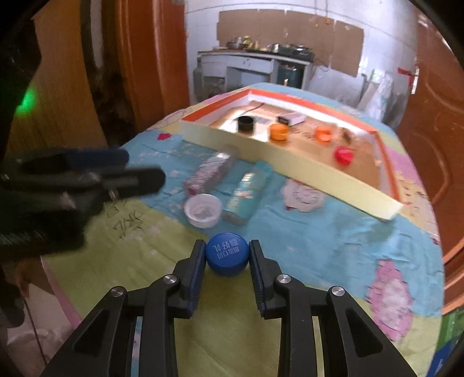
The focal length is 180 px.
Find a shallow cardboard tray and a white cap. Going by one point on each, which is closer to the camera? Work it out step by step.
Shallow cardboard tray: pixel (290, 162), depth ~ 17.8 cm
White cap: pixel (203, 209), depth ~ 15.1 cm
Comparison: 15.1 < 17.8
Closer to the camera: white cap
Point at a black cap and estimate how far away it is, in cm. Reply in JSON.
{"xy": [246, 122], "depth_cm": 26.4}
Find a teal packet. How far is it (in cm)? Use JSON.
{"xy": [249, 191], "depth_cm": 16.5}
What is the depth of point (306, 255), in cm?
12.9
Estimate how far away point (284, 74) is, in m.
1.37
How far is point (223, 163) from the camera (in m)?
0.18
